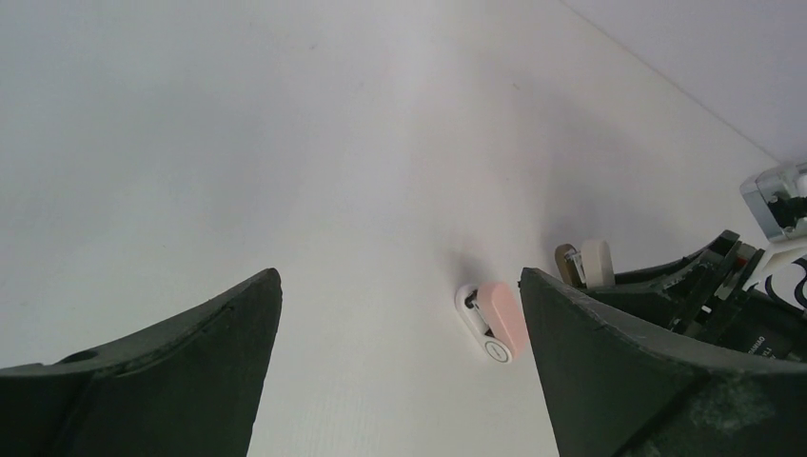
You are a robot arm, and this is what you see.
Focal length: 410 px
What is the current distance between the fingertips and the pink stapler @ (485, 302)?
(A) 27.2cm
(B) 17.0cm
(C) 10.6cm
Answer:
B
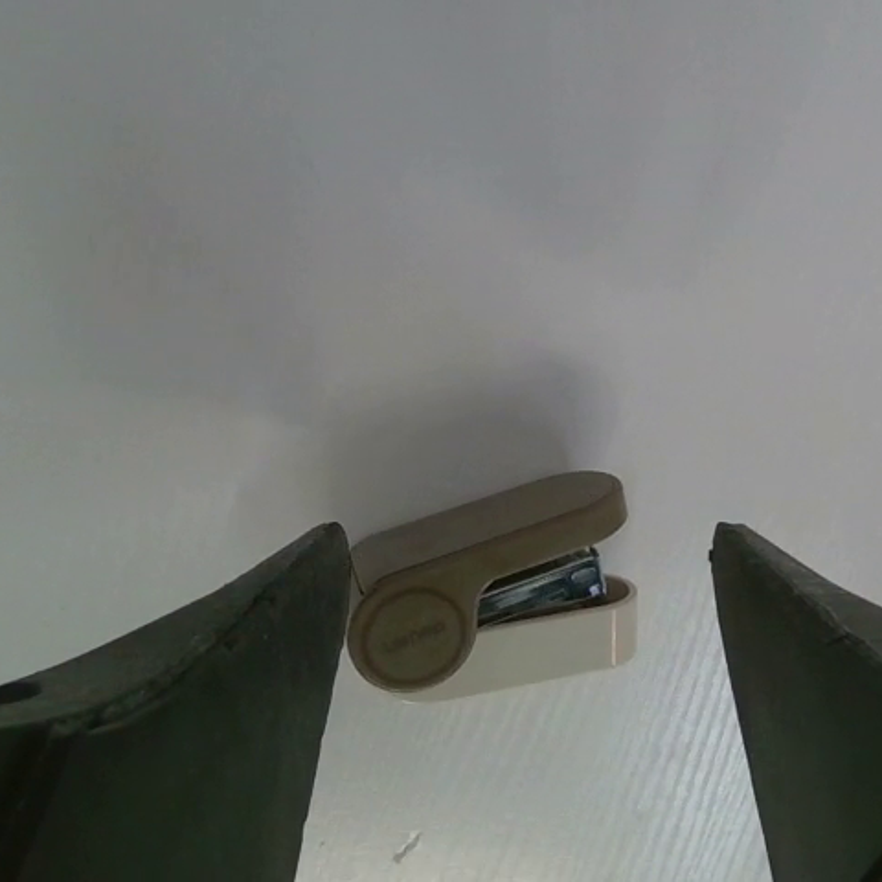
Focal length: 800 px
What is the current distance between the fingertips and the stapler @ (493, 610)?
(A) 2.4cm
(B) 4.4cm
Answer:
A
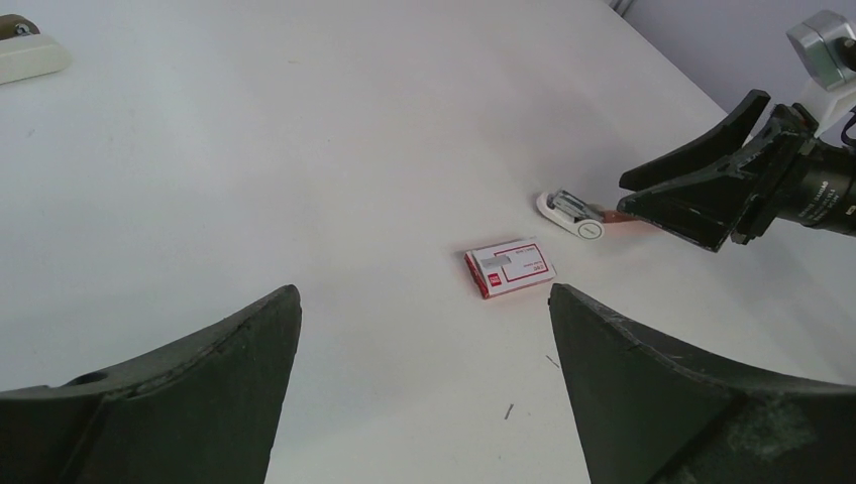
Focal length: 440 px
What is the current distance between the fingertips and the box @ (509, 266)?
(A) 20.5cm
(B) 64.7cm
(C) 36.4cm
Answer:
A
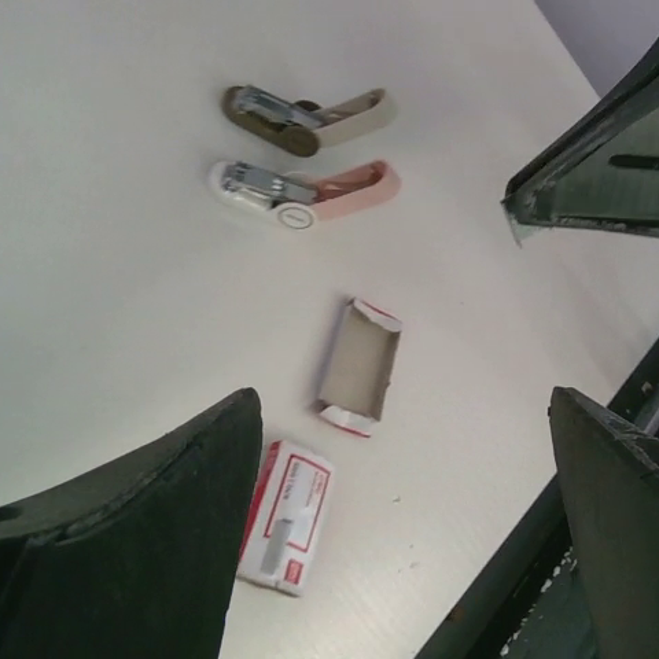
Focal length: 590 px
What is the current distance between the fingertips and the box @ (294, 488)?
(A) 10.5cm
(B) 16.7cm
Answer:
B
